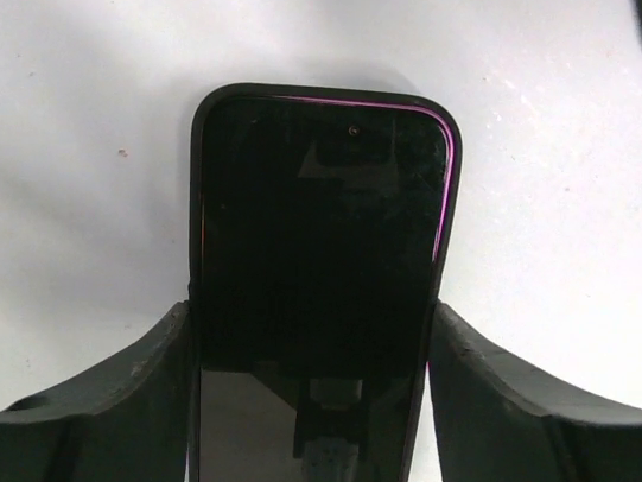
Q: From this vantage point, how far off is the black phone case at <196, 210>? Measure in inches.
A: Around 5.1in.
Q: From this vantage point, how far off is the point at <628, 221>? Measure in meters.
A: 0.144m, roughly.
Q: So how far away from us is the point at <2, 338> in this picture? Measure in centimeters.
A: Roughly 15.4cm.
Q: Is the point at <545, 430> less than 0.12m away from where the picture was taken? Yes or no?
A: Yes.
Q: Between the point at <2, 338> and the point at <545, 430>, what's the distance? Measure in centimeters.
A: 16.5cm
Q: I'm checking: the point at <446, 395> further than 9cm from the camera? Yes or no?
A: Yes.
